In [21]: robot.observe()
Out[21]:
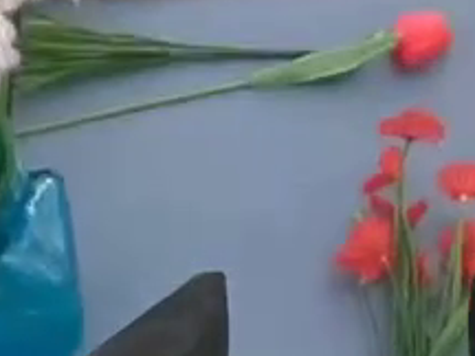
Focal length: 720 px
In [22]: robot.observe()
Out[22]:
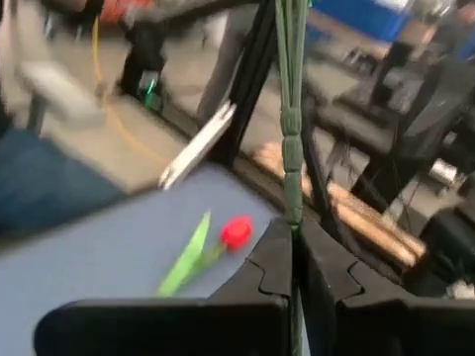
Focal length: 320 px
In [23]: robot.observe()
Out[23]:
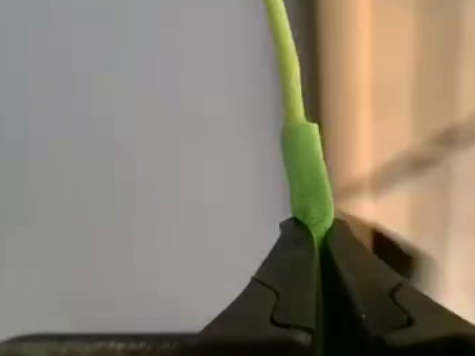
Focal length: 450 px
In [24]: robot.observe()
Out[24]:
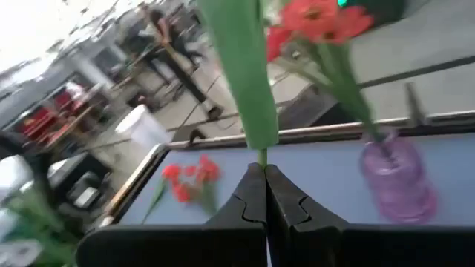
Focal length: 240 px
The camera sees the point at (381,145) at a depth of 255 mm.
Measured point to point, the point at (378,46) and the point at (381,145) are 2366 mm apart.
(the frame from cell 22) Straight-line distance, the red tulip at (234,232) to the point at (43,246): 199 mm.
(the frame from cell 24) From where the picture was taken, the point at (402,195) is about 267 mm away.
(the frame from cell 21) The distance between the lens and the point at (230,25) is 530 mm.
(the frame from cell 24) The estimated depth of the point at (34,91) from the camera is 3484 mm.
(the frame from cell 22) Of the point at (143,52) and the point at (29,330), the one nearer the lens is the point at (29,330).
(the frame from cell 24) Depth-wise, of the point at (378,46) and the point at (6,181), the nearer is the point at (6,181).
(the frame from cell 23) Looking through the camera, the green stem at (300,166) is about 107 mm away.
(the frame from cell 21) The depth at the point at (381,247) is 387 mm.
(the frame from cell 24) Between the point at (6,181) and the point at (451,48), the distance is 2417 mm.
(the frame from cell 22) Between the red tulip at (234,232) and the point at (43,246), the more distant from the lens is the red tulip at (234,232).
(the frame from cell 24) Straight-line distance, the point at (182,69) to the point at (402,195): 2831 mm.
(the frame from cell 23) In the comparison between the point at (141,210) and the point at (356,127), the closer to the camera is the point at (141,210).
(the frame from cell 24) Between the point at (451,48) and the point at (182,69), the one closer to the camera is the point at (451,48).
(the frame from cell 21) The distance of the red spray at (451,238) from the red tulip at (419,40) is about 162 mm.
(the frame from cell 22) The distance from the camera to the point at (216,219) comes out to 437 mm.
